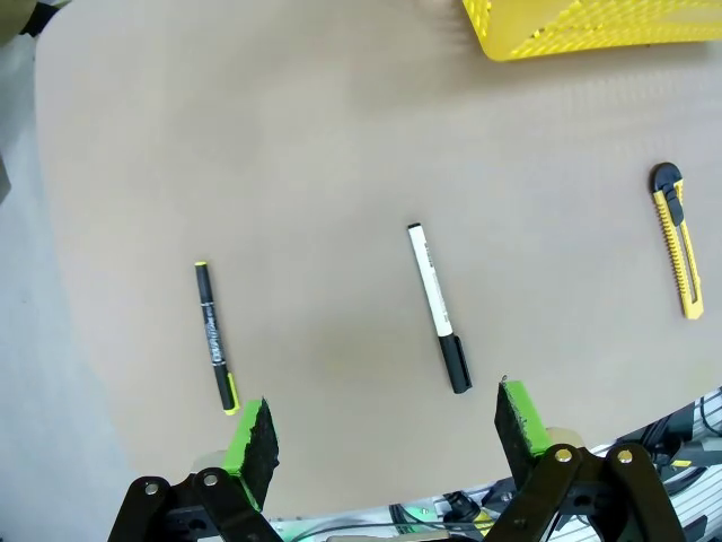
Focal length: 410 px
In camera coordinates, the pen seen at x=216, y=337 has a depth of 32.4 centimeters.
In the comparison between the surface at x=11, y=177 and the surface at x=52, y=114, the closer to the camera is the surface at x=52, y=114.
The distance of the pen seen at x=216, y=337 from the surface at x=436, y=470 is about 22.3 centimeters.
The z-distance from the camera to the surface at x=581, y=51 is 27.2 centimeters.
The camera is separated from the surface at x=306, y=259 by 31.4 centimeters.
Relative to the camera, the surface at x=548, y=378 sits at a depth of 31.0 centimeters.
